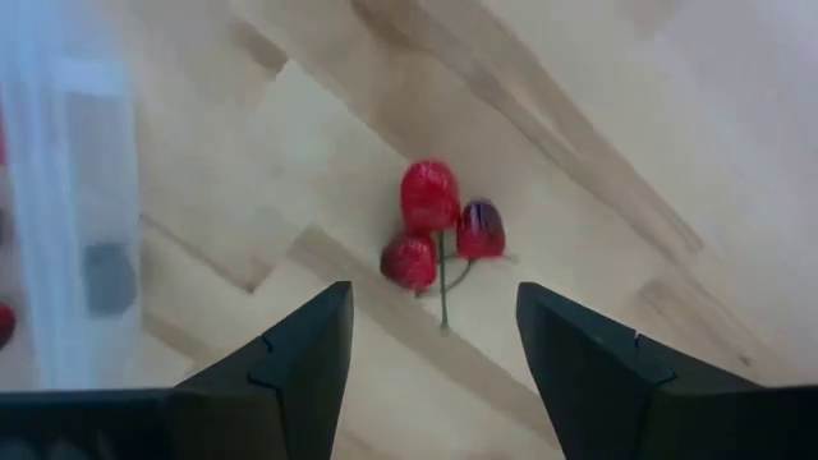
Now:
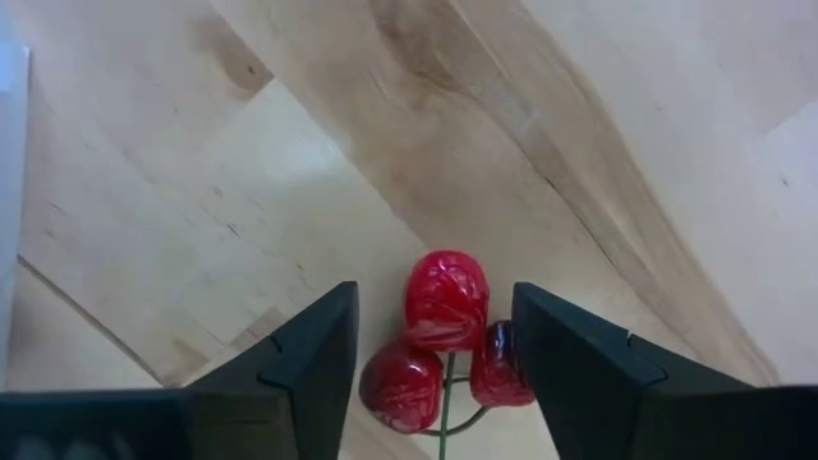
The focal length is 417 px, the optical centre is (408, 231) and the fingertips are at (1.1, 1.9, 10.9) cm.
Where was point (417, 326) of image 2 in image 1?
[412, 214]
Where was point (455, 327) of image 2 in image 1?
[439, 212]
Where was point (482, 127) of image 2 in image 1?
[438, 71]
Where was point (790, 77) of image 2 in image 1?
out of view
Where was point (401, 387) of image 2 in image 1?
[409, 260]
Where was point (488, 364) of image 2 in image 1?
[468, 230]
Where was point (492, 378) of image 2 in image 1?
[473, 238]
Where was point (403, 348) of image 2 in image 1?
[405, 232]
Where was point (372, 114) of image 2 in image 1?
[360, 75]
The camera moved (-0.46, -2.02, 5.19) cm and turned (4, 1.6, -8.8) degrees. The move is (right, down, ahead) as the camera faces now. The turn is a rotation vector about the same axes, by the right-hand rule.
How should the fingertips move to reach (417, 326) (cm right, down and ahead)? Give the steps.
Match in image 1: (412, 214)
Lens distortion: small
Without the rotation = (412, 214) rotated by (-4, -1.6, 8.8) degrees = (401, 243)
Parallax in y = 243 − 326 = -83 px
Pixels from centre = 243 − 231 = 12 px
Depth = (focal length × move down − pixels from centre × move ahead) ÷ parallax = (417 × (-2.02) − 12 × 5.19) ÷ (-83) = (-842.34 − 62.28) ÷ (-83) = -904.62 ÷ (-83) = 10.9 cm
Right of the camera = (x − centre x) × depth ÷ focal length = (417 − 408) × 10.9 ÷ 417 = 0.2 cm
Down from the camera = (y − centre y) × depth ÷ focal length = (326 − 231) × 10.9 ÷ 417 = 2.5 cm
From the fingertips = (right, down, depth) − fingertips = (0.2, 2.5, 10.9) − (1.1, 1.9, 10.9) = (-0.9, 0.6, 0.0) cm
Would the fingertips close on that exact spot? yes
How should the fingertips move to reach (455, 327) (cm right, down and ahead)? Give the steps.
Match in image 1: (439, 212)
Lens distortion: small
Without the rotation = (439, 212) rotated by (-4, -1.6, 8.8) degrees = (428, 245)
Parallax in y = 245 − 327 = -82 px
Pixels from centre = 245 − 231 = 14 px
Depth = (focal length × move down − pixels from centre × move ahead) ÷ parallax = (417 × (-2.02) − 14 × 5.19) ÷ (-82) = (-842.34 − 72.66) ÷ (-82) = -915 ÷ (-82) = 11.2 cm
Right of the camera = (x − centre x) × depth ÷ focal length = (455 − 408) × 11.2 ÷ 417 = 1.3 cm
Down from the camera = (y − centre y) × depth ÷ focal length = (327 − 231) × 11.2 ÷ 417 = 2.6 cm
From the fingertips = (right, down, depth) − fingertips = (1.3, 2.6, 11.2) − (1.1, 1.9, 10.9) = (0.2, 0.7, 0.3) cm
Would the fingertips close on that exact spot? yes
